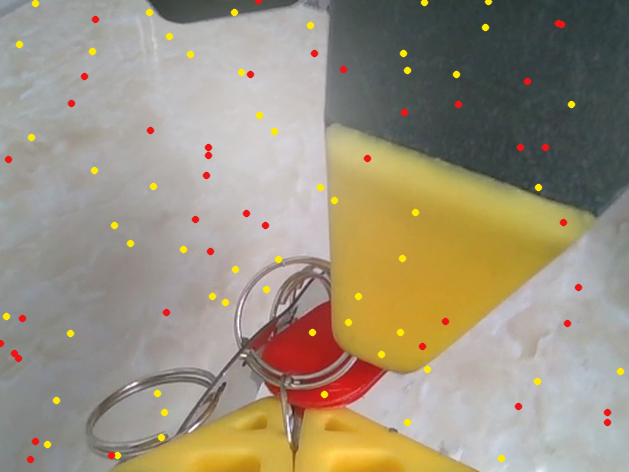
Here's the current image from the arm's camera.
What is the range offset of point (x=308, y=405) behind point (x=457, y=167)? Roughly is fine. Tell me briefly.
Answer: Around 2 cm, I think.
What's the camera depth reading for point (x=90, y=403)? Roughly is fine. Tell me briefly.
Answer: Roughly 29 cm.
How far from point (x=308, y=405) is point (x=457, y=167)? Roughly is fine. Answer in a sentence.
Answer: That's roughly 5 cm.
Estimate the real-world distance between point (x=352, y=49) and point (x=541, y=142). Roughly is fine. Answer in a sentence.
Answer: It comes to 3 cm.
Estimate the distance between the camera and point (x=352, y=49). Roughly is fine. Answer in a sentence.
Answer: The camera is 7 cm from point (x=352, y=49).
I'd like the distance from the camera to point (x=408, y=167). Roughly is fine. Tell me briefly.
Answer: Depth: 6 cm.
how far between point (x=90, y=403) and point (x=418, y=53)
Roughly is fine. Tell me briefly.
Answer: About 30 cm, straight-line.
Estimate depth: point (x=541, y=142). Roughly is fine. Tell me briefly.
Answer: Depth: 6 cm.
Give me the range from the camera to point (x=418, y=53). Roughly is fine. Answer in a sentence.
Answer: Point (x=418, y=53) sits about 7 cm away.
